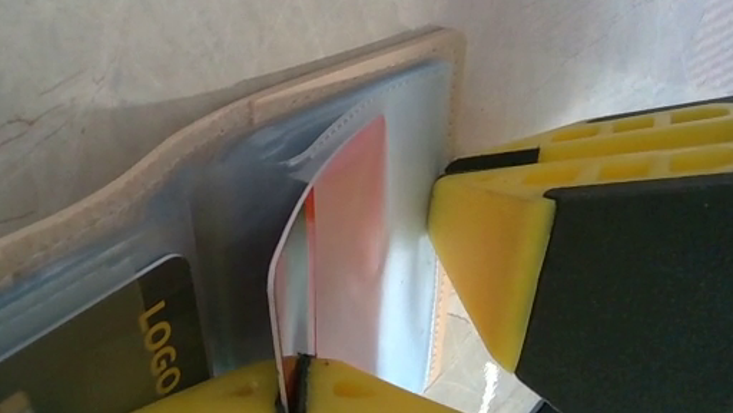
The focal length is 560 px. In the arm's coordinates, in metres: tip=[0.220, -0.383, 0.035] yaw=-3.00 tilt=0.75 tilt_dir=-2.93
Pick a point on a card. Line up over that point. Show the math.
Card: at (327, 263)
Spot straight below the gripper: (243, 349)
Offset right in the image: about 0.020 m
Offset up in the image: about 0.010 m
Image right, in the arm's axes = (cos(yaw), sin(yaw)) = (cos(-3.00), sin(-3.00)) = (-0.990, -0.141)
Image up, in the arm's axes = (-sin(yaw), cos(yaw)) = (0.141, -0.990)
Move = offset right * image right + offset up * image up = 0.020 * (-0.990, -0.141) + 0.010 * (0.141, -0.990) = (-0.018, -0.013) m
New position = tip + move = (0.220, -0.383) + (-0.018, -0.013) = (0.202, -0.396) m
Length of the move = sqrt((-0.018)^2 + (-0.013)^2) = 0.022 m
Lined up already (within 0.02 m)? 0.022 >= 0.02, so no
